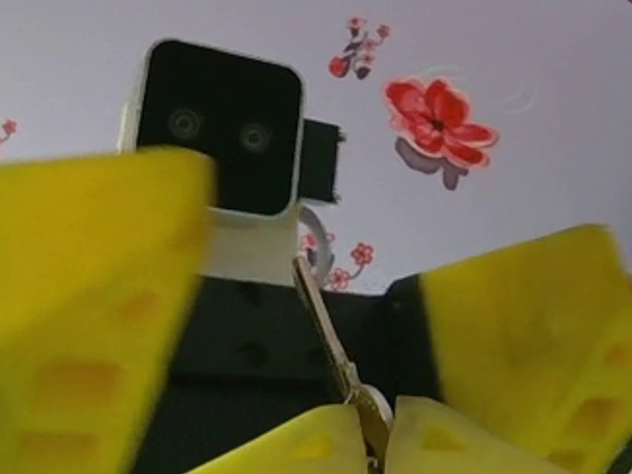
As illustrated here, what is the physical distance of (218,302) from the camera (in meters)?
0.17

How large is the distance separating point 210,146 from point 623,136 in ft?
2.05

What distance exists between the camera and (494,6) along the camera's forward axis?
714 mm

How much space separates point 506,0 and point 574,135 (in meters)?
0.15

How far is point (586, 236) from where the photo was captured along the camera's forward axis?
134 millimetres

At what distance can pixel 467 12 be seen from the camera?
0.71 metres

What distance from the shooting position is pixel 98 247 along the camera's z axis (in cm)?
9.3

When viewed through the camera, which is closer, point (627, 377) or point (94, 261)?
point (94, 261)

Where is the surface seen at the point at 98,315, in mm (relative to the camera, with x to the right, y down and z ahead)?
(-27, 10, 98)

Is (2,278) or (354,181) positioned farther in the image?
(354,181)

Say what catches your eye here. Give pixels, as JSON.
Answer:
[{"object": "key", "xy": [325, 323]}]

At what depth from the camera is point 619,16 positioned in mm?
717

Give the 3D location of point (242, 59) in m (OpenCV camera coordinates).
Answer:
(-0.019, -0.047, 0.196)

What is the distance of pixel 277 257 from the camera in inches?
7.62

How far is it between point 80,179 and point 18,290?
0.049ft

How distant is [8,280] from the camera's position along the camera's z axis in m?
0.09
